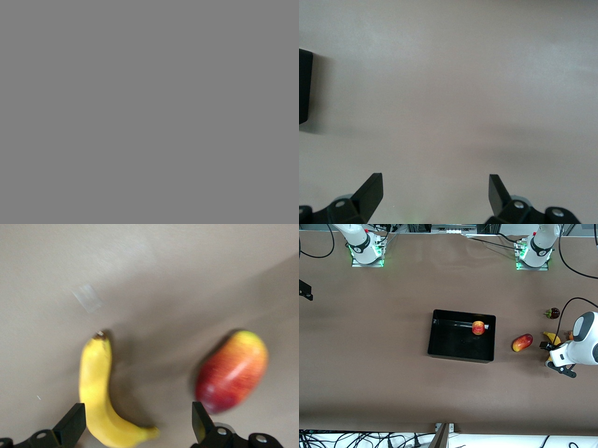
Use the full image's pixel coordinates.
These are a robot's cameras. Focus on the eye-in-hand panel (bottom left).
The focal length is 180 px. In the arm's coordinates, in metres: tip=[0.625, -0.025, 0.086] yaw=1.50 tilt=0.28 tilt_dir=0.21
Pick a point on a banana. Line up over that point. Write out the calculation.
Banana: pixel (98, 397)
Where the gripper would land: (138, 360)
Gap right in the image ≈ -0.053 m
Gap up in the image ≈ -0.035 m
Image right, in the arm's axes = (cos(yaw), sin(yaw)) = (cos(1.50), sin(1.50)) = (0.071, 0.997)
Image up, in the arm's axes = (-sin(yaw), cos(yaw)) = (-0.997, 0.071)
Move = gap right × image right + gap up × image up = -0.053 × (0.071, 0.997) + (-0.035) × (-0.997, 0.071) = (0.031, -0.055) m
Target = tip + move = (0.625, -0.025) + (0.031, -0.055) = (0.656, -0.080) m
Distance to move = √(0.031² + (-0.055)²) = 0.063 m
Lined up already (within 0.02 m)? 0.063 ≥ 0.02, so no
